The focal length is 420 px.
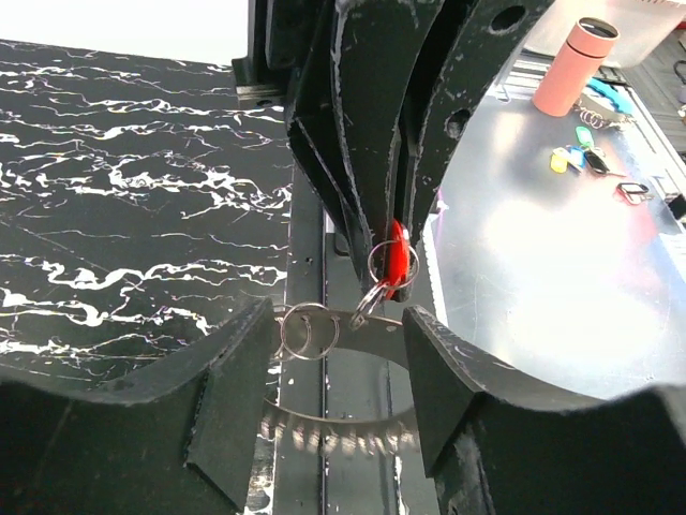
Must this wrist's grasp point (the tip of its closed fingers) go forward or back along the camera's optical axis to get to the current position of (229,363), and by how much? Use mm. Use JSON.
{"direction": "back", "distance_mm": 50}

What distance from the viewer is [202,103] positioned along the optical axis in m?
0.59

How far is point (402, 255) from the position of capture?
145 millimetres

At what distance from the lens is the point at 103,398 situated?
2.58 inches

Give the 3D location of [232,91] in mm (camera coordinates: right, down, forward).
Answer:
(-166, -250, 612)

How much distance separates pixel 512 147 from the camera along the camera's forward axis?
632mm

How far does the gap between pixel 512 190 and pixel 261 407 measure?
0.54 metres

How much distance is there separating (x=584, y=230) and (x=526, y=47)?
43.6 centimetres

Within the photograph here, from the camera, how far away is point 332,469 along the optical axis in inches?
13.69

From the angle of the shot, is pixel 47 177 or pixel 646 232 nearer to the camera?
pixel 47 177

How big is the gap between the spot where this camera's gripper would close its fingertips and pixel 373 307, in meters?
0.02

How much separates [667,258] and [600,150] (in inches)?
7.90

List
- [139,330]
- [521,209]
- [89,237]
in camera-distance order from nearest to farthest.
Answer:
[139,330] < [89,237] < [521,209]

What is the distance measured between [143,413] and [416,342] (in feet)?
0.26

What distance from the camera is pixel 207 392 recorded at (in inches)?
3.38

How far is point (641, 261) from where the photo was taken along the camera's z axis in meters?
0.54

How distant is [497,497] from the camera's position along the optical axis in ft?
0.20

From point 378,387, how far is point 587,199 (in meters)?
0.43

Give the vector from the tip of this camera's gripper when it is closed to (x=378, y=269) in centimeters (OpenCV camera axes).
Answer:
(1.4, -1.6, 0.4)

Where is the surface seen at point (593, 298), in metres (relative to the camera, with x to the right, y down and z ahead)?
(0.295, 0.044, 0.492)

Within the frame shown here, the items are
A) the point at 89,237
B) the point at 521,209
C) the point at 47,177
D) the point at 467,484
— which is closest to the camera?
the point at 467,484

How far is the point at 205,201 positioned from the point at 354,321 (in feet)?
1.24

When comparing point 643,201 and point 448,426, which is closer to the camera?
point 448,426

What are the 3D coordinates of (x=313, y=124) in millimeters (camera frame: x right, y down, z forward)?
(-11, -49, 149)

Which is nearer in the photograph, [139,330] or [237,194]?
[139,330]

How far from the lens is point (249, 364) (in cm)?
11.8

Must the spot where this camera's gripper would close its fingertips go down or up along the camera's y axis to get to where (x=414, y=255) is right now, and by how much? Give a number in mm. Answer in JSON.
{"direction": "up", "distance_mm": 21}
